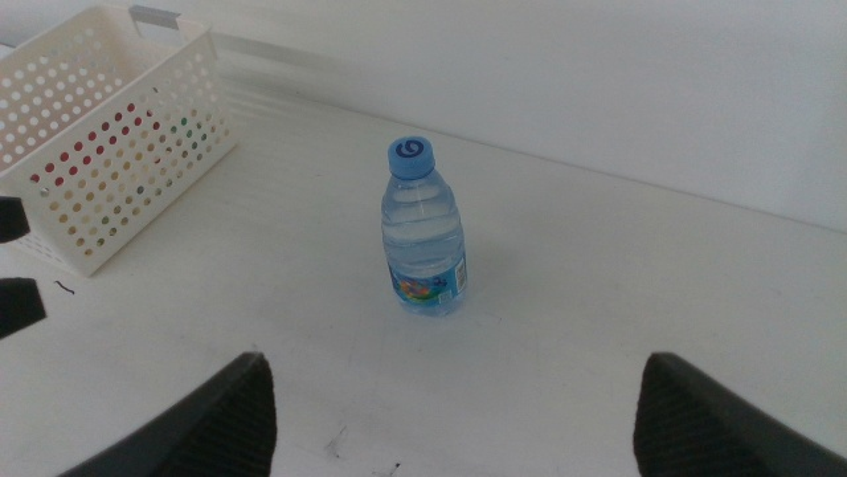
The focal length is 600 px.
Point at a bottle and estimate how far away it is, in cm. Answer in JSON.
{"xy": [424, 232], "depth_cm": 43.4}
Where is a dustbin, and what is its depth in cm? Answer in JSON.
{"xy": [106, 146], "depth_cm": 53.7}
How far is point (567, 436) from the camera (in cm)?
43.7
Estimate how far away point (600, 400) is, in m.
0.45
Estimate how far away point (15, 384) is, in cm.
49.9
